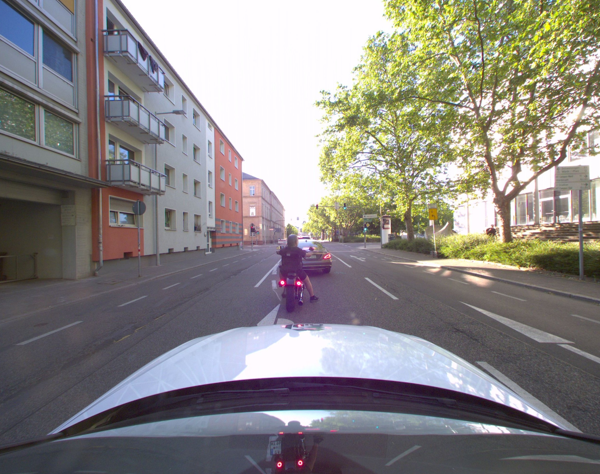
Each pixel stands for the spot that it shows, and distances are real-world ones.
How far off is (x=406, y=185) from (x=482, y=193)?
20.6 feet

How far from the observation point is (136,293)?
7.02 metres

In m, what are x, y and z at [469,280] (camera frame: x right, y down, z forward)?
(5.80, 1.48, 7.94)

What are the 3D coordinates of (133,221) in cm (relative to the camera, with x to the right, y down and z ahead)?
(-879, -82, 1229)

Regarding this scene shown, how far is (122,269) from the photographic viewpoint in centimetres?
1109

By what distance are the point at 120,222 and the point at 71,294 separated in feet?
17.6

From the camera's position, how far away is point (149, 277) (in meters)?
9.85

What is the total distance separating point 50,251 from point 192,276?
17.5 ft

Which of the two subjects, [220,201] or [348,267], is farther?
[220,201]

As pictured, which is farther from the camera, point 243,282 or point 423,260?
point 423,260

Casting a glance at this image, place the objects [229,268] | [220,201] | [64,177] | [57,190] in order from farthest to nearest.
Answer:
[220,201], [229,268], [57,190], [64,177]

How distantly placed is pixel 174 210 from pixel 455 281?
15.8 metres

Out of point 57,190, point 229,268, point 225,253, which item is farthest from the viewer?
point 225,253

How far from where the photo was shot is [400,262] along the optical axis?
1354 cm

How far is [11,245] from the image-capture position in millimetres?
9143

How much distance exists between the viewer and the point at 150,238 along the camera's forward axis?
12.9 metres

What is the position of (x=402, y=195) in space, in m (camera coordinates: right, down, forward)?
(8.42, -3.40, 19.06)

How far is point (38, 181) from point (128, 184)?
106 inches

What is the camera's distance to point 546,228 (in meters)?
16.1

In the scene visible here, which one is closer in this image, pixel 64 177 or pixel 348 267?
pixel 64 177

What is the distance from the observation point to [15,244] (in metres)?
9.13

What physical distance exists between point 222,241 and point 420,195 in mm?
20500

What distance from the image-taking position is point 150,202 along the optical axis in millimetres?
12952
